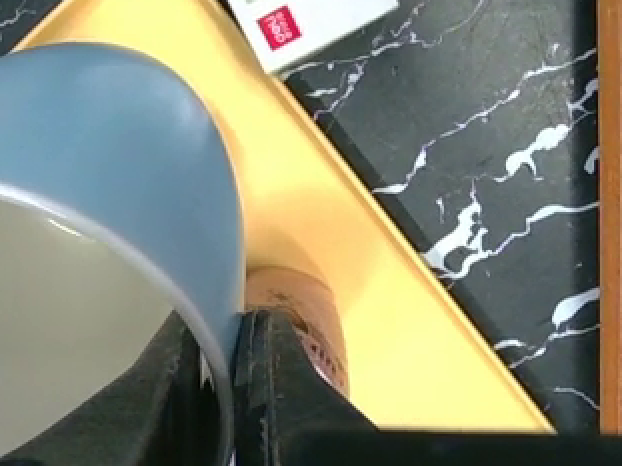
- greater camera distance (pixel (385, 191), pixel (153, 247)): pixel (385, 191)
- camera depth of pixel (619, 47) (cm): 28
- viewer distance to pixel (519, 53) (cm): 31
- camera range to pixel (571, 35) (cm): 31
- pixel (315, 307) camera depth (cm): 31
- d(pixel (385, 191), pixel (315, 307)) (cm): 6
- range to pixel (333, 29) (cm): 28
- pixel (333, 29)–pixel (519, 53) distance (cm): 8
